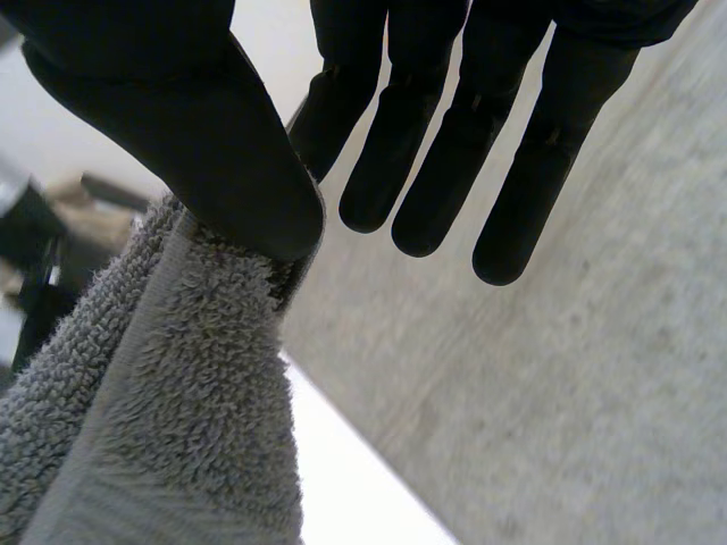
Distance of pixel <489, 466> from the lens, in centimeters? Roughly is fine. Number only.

64

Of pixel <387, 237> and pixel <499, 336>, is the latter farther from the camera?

No

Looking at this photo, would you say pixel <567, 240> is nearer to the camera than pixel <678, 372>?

No

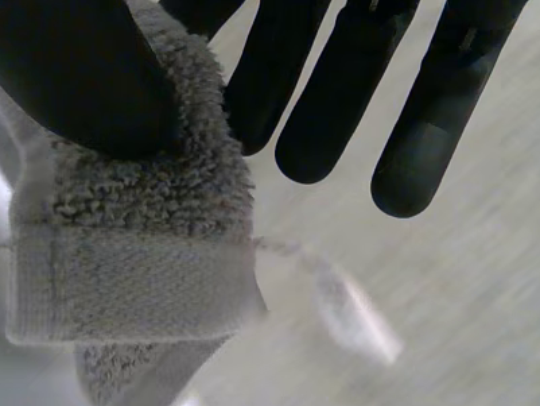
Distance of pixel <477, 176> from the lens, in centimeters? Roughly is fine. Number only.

55

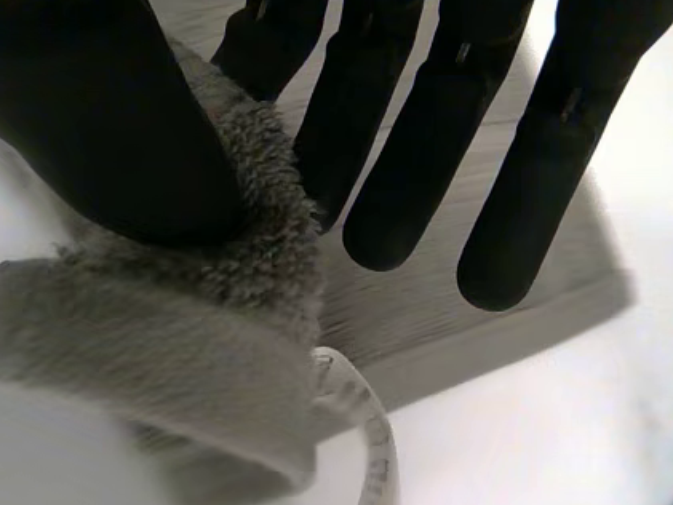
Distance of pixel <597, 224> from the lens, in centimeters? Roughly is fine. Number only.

34

